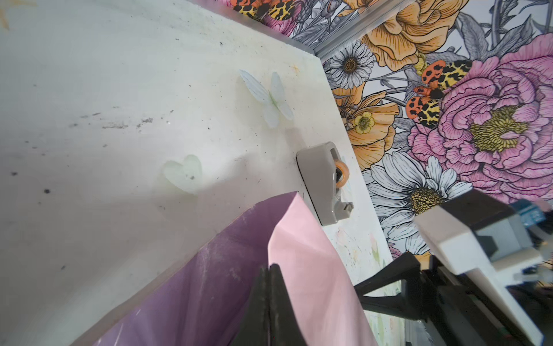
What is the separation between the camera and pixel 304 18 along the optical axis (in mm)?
431

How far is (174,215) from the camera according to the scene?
0.148 meters

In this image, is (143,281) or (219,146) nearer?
(143,281)

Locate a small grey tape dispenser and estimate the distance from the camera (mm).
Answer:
(320, 182), 295 mm

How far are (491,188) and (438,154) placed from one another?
5.30 inches

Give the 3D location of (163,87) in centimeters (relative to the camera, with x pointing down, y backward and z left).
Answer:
(-6.4, -16.9, 9.2)

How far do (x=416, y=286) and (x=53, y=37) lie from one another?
346 mm

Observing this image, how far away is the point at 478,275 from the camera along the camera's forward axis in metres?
0.129

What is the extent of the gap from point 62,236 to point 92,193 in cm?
2.4

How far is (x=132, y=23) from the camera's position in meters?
0.163

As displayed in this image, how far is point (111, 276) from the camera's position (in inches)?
4.44

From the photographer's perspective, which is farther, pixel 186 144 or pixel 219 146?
pixel 219 146

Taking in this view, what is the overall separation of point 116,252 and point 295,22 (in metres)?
0.492

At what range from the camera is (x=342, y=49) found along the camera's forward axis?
0.588 metres

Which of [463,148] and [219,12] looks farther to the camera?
[463,148]

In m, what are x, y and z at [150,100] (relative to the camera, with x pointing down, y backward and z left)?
(-0.050, -0.157, 0.096)

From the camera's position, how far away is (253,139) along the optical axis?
0.793ft

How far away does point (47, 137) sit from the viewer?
10.8 centimetres
